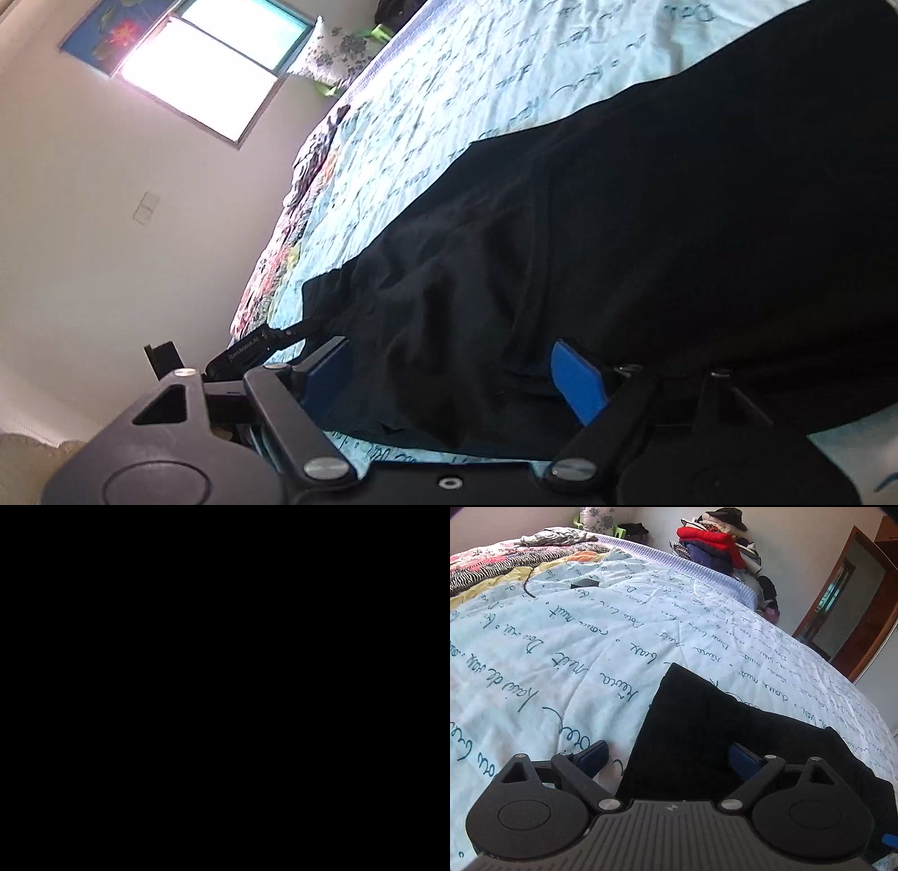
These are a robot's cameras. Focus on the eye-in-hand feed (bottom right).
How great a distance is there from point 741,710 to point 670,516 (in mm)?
2913

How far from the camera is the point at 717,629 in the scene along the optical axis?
0.383 metres

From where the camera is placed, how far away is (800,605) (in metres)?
2.017

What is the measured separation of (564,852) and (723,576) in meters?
1.207

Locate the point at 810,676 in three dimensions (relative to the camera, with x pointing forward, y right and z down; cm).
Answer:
(42.2, 33.4, -4.5)

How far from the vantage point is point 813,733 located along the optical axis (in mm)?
236

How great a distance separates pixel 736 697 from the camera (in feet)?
0.812

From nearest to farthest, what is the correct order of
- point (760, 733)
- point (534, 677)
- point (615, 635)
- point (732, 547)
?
1. point (534, 677)
2. point (760, 733)
3. point (615, 635)
4. point (732, 547)

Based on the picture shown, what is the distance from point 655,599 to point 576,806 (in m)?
0.397

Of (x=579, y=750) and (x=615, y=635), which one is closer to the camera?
(x=579, y=750)

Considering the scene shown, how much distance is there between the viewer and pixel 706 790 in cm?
14.1

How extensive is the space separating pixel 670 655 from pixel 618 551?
0.584 meters

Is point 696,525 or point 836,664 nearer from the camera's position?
point 696,525

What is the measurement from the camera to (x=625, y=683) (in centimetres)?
20.1

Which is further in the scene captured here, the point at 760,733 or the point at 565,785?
the point at 760,733

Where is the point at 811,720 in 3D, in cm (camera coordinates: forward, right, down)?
(28.7, 23.3, 4.1)

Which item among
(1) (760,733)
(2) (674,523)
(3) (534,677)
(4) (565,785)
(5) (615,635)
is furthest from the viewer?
(2) (674,523)

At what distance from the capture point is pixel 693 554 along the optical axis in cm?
153.3

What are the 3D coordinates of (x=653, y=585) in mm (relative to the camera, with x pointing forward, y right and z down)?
(470, -43, -273)

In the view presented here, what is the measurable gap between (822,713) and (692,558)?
1727 millimetres

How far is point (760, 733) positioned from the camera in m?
0.199

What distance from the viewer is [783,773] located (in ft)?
0.257

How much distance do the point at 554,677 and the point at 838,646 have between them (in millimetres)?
4312
